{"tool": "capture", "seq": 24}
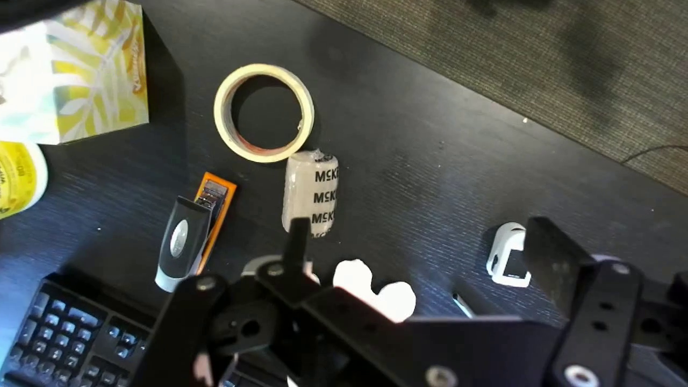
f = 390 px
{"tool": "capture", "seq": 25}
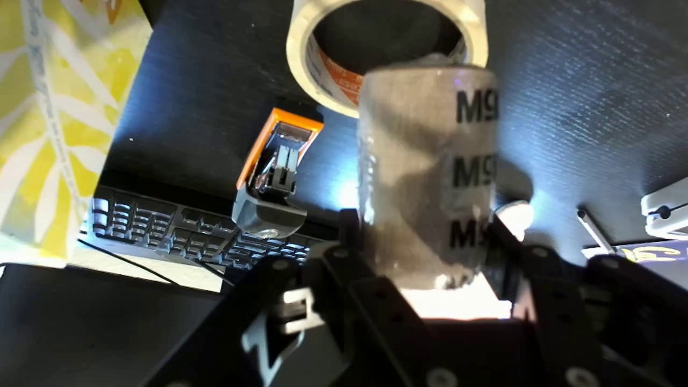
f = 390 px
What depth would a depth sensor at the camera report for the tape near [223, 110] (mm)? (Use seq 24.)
approximately 379 mm
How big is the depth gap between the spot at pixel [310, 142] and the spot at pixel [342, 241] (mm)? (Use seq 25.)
approximately 137 mm
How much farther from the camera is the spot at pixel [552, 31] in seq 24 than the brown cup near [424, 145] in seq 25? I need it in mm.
716 mm
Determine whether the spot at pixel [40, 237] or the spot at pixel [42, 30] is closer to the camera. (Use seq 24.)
the spot at pixel [42, 30]
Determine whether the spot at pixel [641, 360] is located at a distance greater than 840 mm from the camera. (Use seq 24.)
nope
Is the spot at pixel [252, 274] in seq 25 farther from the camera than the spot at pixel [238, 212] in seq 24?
nope
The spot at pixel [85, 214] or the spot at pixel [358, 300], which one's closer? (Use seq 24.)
the spot at pixel [358, 300]
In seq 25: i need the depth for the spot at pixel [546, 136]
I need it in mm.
approximately 272 mm
